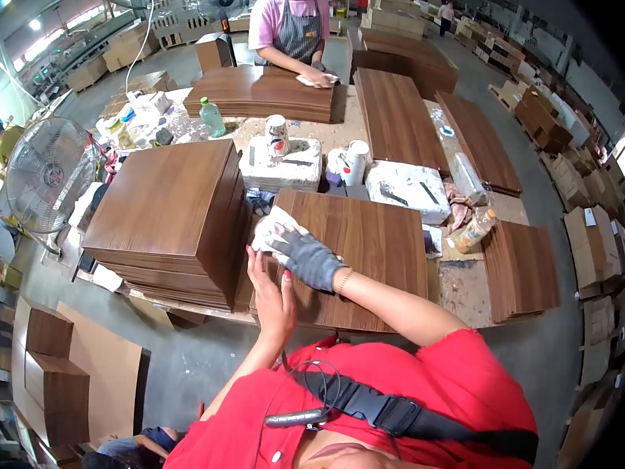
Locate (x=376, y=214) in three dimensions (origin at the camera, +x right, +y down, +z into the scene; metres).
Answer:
(0.158, -0.049, 0.579)

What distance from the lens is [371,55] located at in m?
1.723

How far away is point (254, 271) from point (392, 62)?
2.263 m

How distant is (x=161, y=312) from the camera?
53.59 inches

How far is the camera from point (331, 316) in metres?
0.445

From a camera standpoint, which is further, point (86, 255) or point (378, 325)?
point (86, 255)

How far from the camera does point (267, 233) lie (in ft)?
1.715

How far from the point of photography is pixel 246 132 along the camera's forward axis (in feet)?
3.254

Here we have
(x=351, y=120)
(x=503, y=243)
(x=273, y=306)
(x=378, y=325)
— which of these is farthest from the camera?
(x=351, y=120)

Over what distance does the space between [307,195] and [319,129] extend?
54.9 centimetres

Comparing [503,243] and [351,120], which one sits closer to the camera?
[503,243]

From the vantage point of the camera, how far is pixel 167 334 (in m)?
1.357

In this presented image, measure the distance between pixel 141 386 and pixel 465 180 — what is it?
7.389 feet

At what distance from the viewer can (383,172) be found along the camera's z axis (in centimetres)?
76.8

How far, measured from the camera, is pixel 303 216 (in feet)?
1.860

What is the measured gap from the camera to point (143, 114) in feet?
3.412

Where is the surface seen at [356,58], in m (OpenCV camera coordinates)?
(0.443, -1.591, 1.730)

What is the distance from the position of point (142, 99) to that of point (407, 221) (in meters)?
1.533

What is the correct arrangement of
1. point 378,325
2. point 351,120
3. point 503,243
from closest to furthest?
point 378,325
point 503,243
point 351,120

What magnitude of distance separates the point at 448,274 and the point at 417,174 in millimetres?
364

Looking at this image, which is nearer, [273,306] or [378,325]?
[273,306]

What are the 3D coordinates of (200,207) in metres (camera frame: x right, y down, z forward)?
(-0.207, -0.051, 0.412)

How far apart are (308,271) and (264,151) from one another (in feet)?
1.717
